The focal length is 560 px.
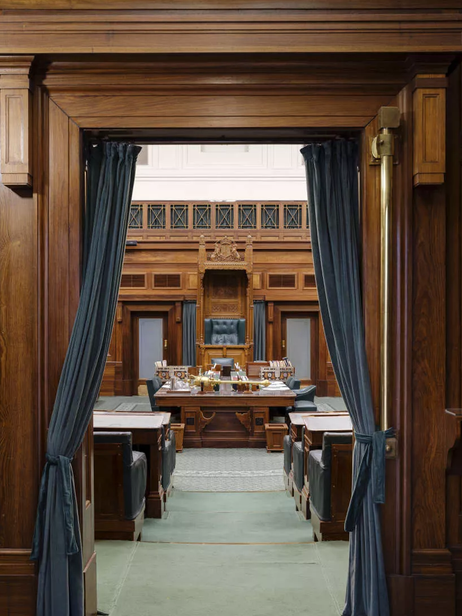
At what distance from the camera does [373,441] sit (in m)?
2.50

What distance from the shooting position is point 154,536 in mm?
4047

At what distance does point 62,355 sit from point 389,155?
5.69 ft

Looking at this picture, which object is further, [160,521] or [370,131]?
[160,521]

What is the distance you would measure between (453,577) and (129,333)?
9682mm

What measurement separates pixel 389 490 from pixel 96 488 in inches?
83.1

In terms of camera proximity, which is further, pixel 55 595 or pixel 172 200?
pixel 172 200

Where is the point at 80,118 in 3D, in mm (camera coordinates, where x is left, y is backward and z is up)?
(696, -2598, 876)

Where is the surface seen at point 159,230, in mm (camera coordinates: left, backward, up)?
(1480, -11581, 1596)

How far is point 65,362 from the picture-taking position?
2527 mm

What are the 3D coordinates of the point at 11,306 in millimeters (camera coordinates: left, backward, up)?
(1010, -2553, 5)

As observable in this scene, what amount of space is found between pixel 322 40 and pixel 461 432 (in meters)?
1.78

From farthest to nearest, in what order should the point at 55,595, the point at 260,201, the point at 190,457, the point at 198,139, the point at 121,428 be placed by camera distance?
the point at 260,201 > the point at 190,457 > the point at 121,428 > the point at 198,139 > the point at 55,595

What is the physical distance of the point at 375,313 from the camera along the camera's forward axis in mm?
2606

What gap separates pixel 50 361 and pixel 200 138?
1310 mm

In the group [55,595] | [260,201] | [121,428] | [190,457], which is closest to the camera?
[55,595]

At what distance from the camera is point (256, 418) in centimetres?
724

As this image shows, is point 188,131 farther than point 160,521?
No

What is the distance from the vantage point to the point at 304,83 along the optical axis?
8.46 feet

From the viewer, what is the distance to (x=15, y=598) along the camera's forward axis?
243 centimetres

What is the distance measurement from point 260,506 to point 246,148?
10.1 m

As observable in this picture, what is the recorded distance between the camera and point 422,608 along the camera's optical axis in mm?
2443

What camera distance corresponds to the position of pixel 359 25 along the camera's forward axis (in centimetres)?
245
